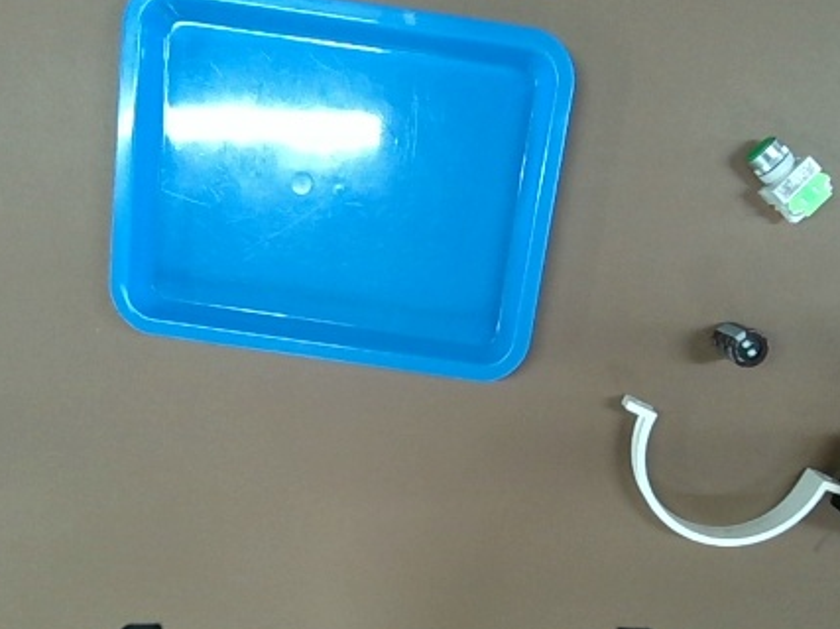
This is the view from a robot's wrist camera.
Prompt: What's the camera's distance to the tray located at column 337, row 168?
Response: approx. 59.9 centimetres

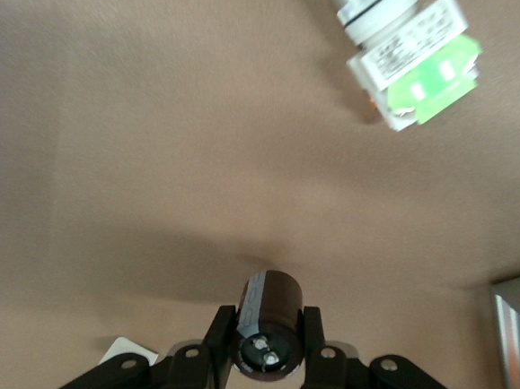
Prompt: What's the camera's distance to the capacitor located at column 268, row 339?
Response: approx. 13.7 centimetres

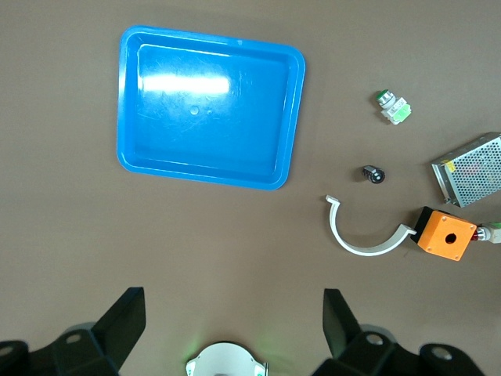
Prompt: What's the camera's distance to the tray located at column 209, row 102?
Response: approx. 58.3 centimetres

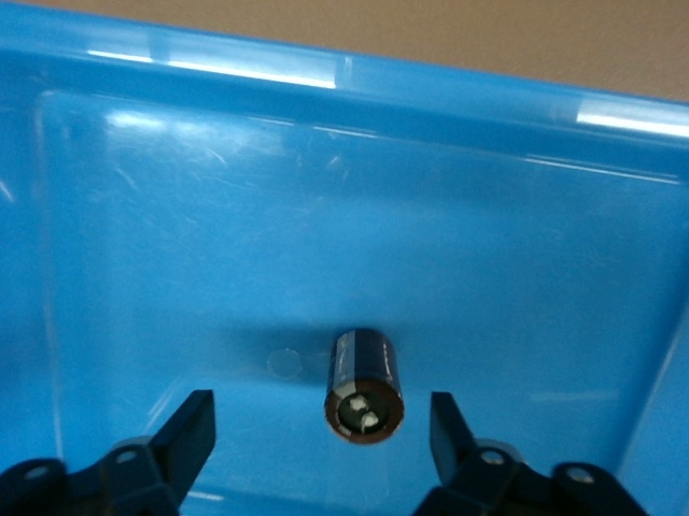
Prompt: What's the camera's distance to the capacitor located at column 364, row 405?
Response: approx. 15.5 centimetres

